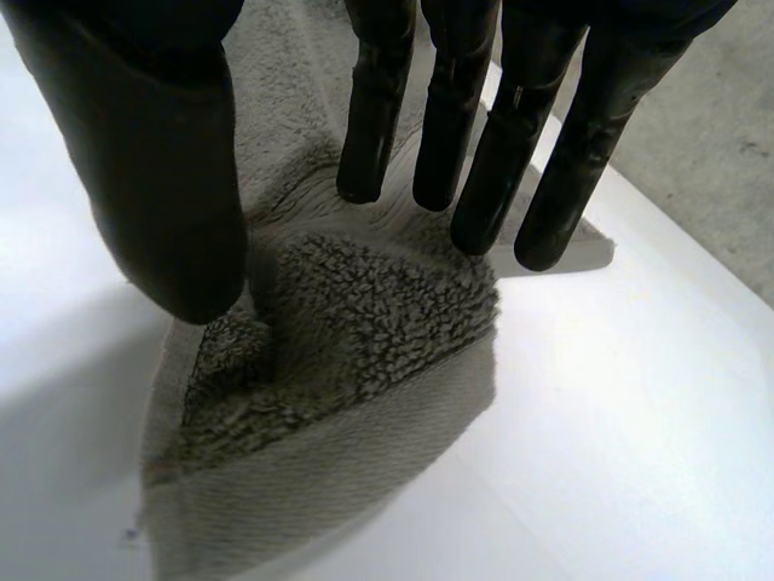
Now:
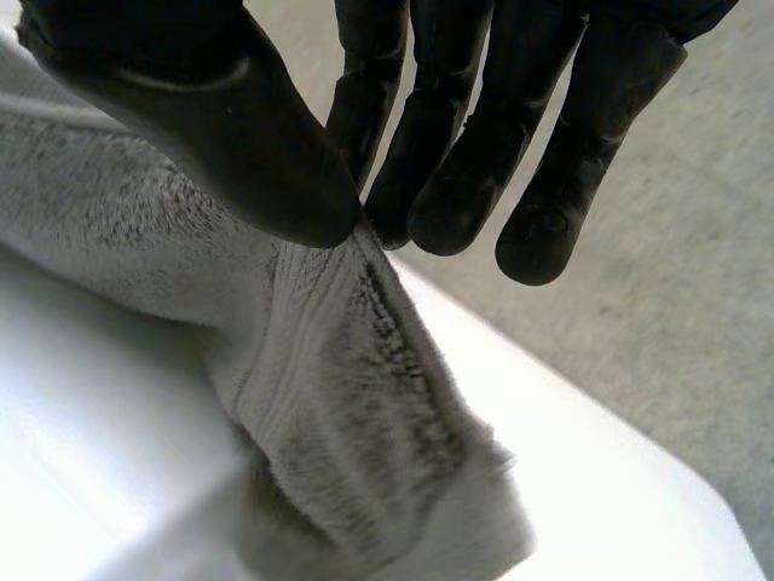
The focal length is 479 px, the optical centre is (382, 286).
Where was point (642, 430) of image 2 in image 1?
[752, 287]
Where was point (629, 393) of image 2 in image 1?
[748, 245]
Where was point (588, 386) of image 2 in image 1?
[701, 233]
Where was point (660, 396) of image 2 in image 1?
out of view
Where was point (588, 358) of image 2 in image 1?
[709, 202]
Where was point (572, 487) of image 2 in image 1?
[674, 322]
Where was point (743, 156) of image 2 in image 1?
out of view
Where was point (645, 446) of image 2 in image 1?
[752, 301]
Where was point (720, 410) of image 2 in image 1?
out of view
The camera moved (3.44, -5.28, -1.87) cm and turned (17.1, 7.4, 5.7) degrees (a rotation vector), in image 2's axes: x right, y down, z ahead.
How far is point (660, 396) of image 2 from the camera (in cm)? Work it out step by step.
Match in image 1: out of view, so can't triangulate
Depth: about 60.0 cm
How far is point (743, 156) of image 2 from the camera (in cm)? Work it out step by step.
Match in image 1: out of view, so can't triangulate
Depth: about 53.0 cm
